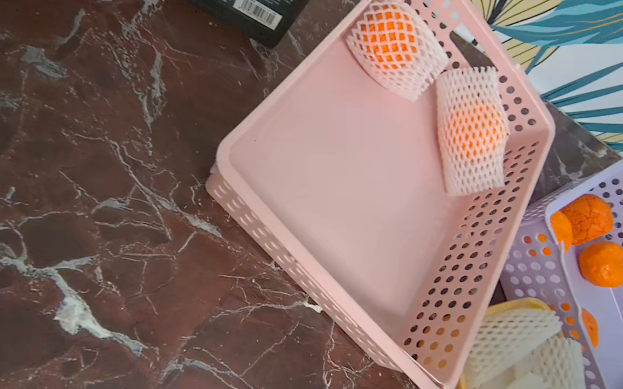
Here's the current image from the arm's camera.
The spot at pixel [144, 120] is less than 20 cm from camera, true? Return a boolean.
False
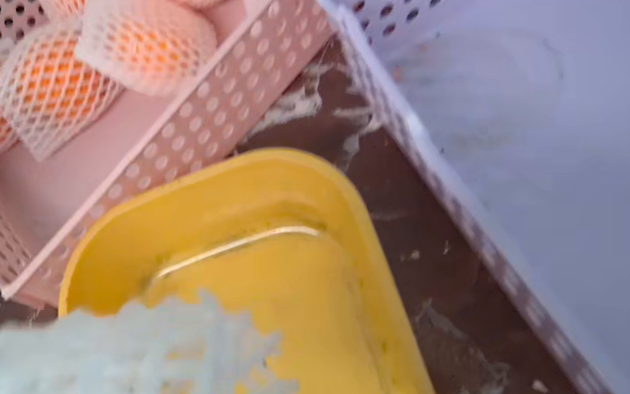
The spot at pixel [54, 153] is less than 80 cm from camera, true? Return a boolean.
True
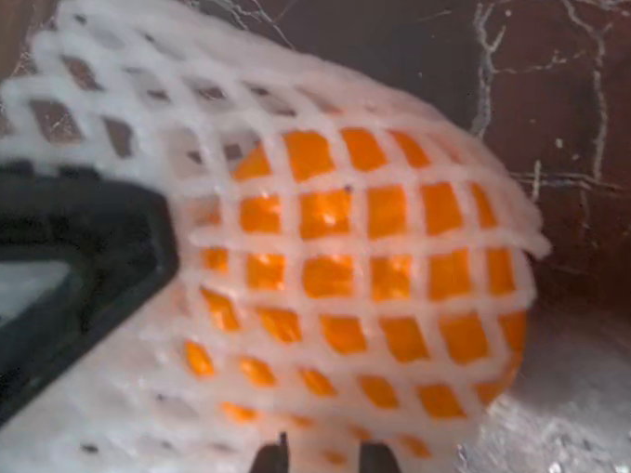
The orange at pixel [356, 272] is less than 4 cm from camera, true? Return a boolean.
False
